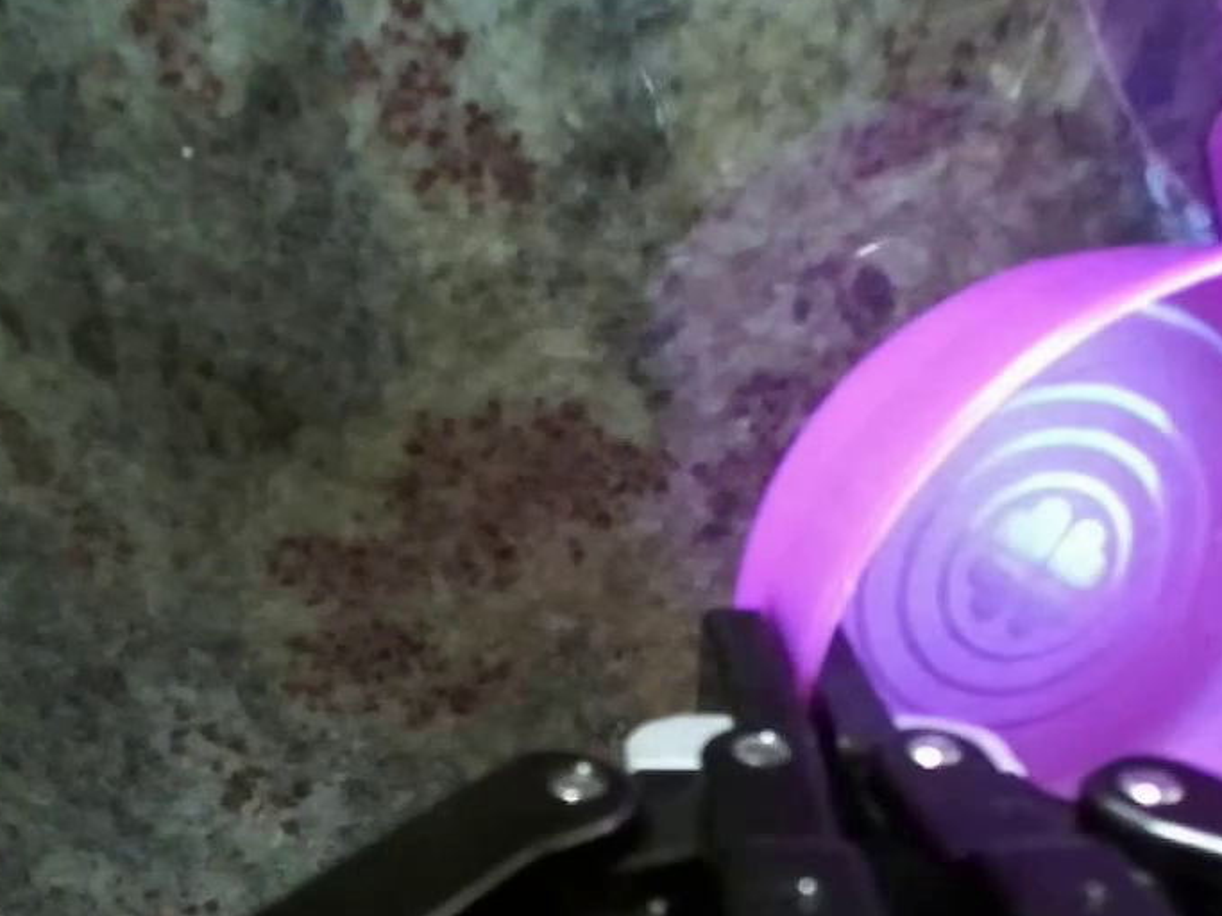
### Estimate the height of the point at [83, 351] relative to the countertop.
0.0 centimetres

